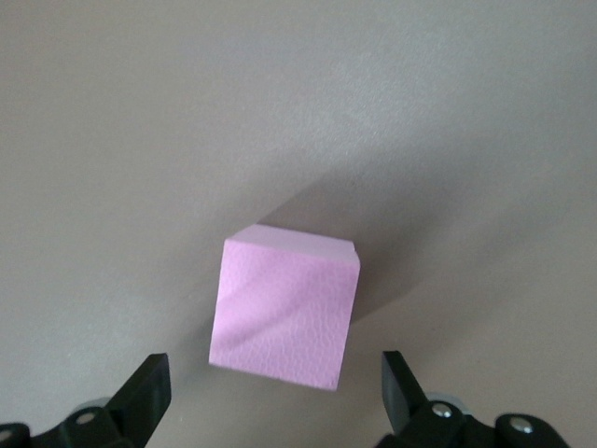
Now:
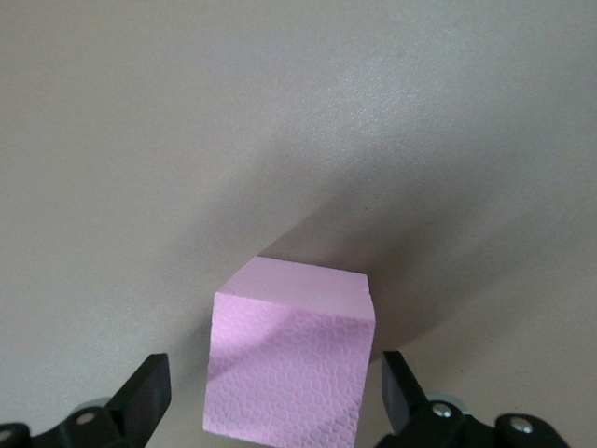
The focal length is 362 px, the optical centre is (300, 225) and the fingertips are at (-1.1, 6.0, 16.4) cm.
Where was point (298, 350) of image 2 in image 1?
[295, 290]
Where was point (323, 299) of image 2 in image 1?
[316, 250]
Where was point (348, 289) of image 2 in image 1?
[337, 248]
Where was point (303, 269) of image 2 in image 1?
[298, 234]
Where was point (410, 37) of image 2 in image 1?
[395, 37]
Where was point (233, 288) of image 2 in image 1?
[239, 239]
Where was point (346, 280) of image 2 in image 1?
[335, 243]
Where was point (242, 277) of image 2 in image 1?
[245, 234]
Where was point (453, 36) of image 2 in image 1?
[430, 38]
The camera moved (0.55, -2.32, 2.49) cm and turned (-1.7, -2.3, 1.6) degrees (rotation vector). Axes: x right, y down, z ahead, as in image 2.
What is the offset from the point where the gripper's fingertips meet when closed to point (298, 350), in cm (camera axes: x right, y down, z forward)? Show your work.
Same point in image 1: (295, 290)
Lens distortion: small
Corrected for the turn = (295, 290) rotated by (1.7, 2.3, -1.6) degrees = (311, 279)
Parallax in y = 279 - 350 = -71 px
Pixels from centre = 279 - 225 = 54 px
Depth = (focal length · move down - pixels from centre · move ahead) / parallax = (362 · (-2.32) - 54 · 2.49) / (-71) = (-839.84 - 134.46) / (-71) = -974.3 / (-71) = 13.7 cm
Right of the camera = (x - centre x) · depth / focal length = (298 - 300) · 13.7 / 362 = -0.1 cm
Down from the camera = (y - centre y) · depth / focal length = (350 - 225) · 13.7 / 362 = 4.7 cm
Offset = (right, down, depth) - fingertips = (-0.1, 4.7, 13.7) - (-1.1, 6.0, 16.4) = (1.0, -1.3, -2.7) cm
Between the fingers? maybe
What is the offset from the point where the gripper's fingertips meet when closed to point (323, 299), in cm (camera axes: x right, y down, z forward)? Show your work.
Same point in image 1: (316, 250)
Lens distortion: small
Corrected for the turn = (316, 250) rotated by (1.7, 2.3, -1.6) degrees = (331, 239)
Parallax in y = 239 - 299 = -60 px
Pixels from centre = 239 - 225 = 14 px
Depth = (focal length · move down - pixels from centre · move ahead) / parallax = (362 · (-2.32) - 14 · 2.49) / (-60) = (-839.84 - 34.86) / (-60) = -874.7 / (-60) = 14.6 cm
Right of the camera = (x - centre x) · depth / focal length = (323 - 300) · 14.6 / 362 = 0.9 cm
Down from the camera = (y - centre y) · depth / focal length = (299 - 225) · 14.6 / 362 = 3.0 cm
Offset = (right, down, depth) - fingertips = (0.9, 3.0, 14.6) - (-1.1, 6.0, 16.4) = (2.0, -3.0, -1.8) cm
Between the fingers? no
